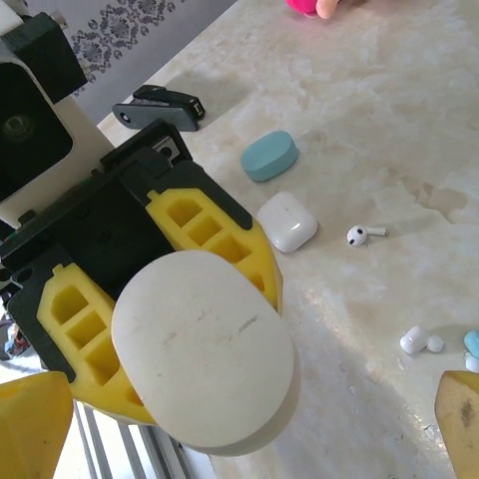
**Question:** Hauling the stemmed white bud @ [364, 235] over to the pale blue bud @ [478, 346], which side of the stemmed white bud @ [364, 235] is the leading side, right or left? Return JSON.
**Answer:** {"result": "right"}

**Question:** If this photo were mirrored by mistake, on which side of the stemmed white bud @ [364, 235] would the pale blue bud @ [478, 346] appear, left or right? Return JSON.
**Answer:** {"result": "left"}

